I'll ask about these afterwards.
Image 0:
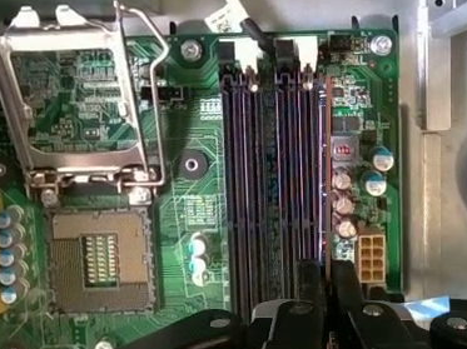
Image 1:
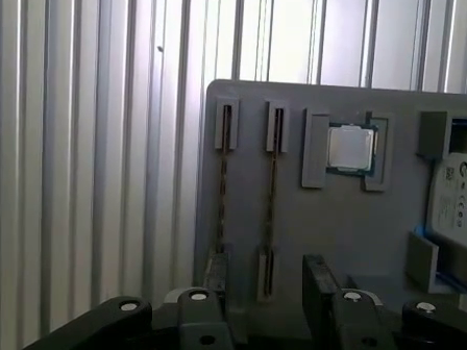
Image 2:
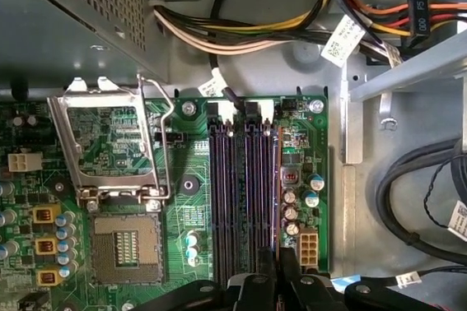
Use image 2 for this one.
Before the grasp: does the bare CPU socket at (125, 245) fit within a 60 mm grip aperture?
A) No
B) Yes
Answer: B) Yes
